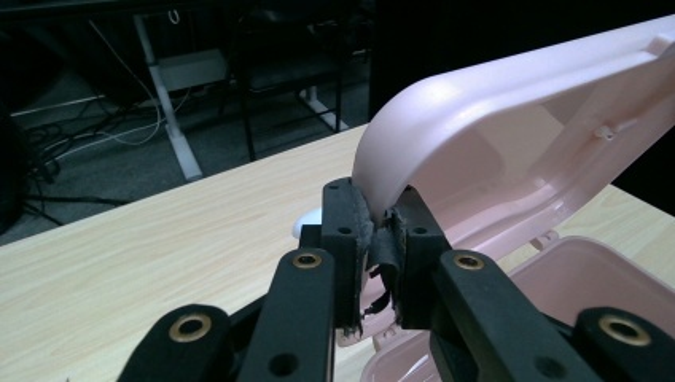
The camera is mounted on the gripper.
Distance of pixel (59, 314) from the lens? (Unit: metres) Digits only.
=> 0.342
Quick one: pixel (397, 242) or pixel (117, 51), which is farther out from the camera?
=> pixel (117, 51)
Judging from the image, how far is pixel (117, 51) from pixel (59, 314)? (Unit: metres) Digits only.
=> 1.584
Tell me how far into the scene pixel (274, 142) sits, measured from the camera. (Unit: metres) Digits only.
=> 1.678
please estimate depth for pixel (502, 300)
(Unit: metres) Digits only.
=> 0.061
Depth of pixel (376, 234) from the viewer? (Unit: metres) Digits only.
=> 0.092
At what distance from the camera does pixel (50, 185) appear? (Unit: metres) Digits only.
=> 1.440
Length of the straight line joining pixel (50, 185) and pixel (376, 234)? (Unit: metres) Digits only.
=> 1.815
